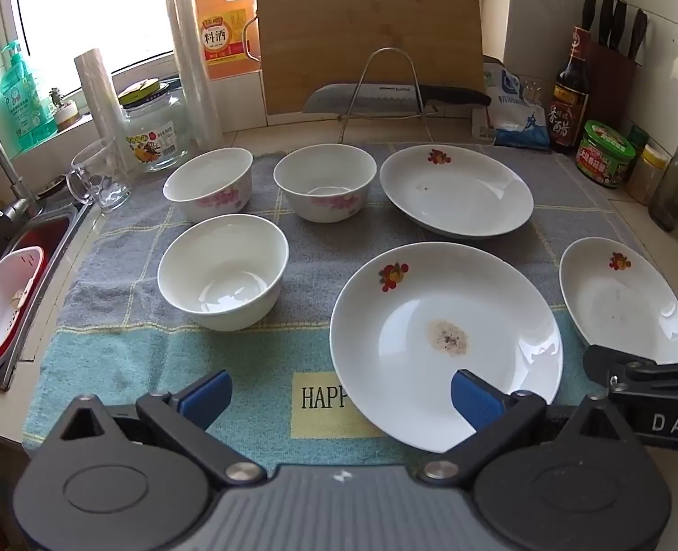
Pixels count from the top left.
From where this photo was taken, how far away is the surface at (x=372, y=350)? I'd say 25.3 cm.
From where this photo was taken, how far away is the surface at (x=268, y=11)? I'd say 38.0 cm.
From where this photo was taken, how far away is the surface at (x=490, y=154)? I'd say 46.8 cm.
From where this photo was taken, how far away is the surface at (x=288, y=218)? I'd say 37.7 cm.
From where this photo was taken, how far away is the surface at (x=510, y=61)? I'd say 47.6 cm.
